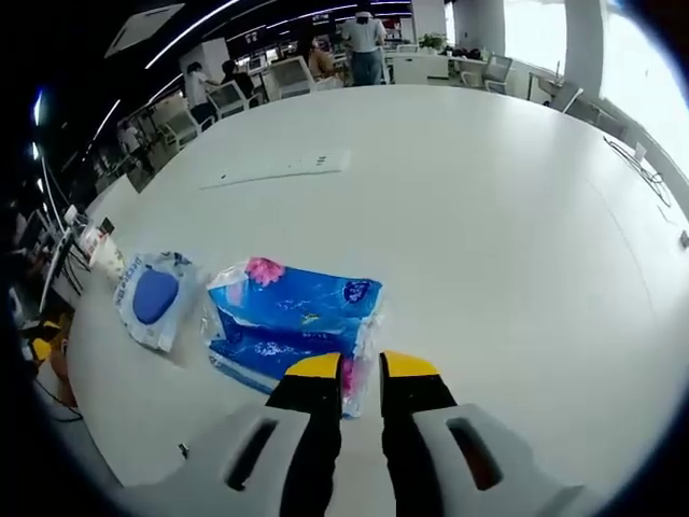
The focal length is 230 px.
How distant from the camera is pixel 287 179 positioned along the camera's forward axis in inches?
11.91

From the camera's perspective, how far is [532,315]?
0.456ft

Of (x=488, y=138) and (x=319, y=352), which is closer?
(x=319, y=352)

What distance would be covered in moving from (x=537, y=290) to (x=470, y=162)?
20.2 centimetres

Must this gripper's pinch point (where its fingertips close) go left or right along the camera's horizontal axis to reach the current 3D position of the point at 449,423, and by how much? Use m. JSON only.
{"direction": "right", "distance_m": 0.018}

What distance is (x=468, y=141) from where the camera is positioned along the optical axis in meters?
0.31

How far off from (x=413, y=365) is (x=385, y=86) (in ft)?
2.65

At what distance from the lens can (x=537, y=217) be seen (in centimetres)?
19.8

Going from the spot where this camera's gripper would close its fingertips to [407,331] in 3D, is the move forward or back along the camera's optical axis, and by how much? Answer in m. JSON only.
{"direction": "forward", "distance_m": 0.026}

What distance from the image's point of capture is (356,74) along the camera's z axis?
1.97m

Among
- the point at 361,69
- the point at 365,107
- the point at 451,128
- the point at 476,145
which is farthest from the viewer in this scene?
the point at 361,69

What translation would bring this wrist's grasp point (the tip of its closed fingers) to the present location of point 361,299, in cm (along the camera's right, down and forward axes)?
(-0.7, -2.3, 2.8)

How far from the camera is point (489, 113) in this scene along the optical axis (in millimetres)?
404

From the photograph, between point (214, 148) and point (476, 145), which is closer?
point (476, 145)

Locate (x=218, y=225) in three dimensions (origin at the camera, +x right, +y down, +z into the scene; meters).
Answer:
(-0.183, -0.036, 0.266)

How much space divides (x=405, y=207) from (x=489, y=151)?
203mm

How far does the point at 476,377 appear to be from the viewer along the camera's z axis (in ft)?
0.40

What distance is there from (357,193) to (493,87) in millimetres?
2550

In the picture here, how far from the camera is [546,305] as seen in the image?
0.14 metres

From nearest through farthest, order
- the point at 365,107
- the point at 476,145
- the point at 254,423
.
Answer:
the point at 254,423, the point at 476,145, the point at 365,107

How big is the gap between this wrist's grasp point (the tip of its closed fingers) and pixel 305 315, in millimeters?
50

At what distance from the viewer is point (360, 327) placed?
13.2 centimetres

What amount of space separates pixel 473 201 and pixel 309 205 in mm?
185

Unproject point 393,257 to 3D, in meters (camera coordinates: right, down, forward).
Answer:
(0.033, 0.005, 0.195)

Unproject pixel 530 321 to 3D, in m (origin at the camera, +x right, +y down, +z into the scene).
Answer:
(0.140, 0.055, 0.136)

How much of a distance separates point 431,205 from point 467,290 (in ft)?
0.34
